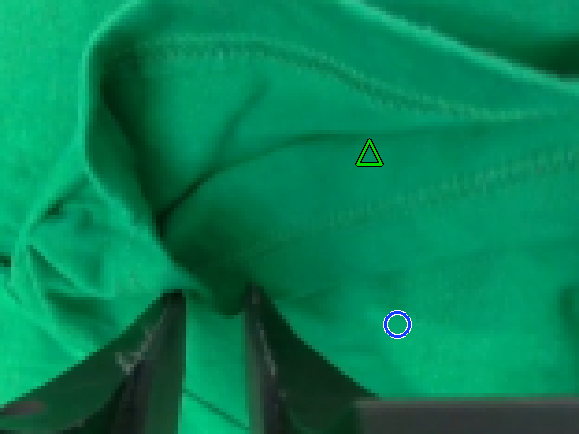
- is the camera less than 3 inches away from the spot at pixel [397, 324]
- Nope
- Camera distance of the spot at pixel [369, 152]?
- It's roughly 5.2 inches from the lens.
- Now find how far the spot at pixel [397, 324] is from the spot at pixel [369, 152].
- 1.8 inches or so.
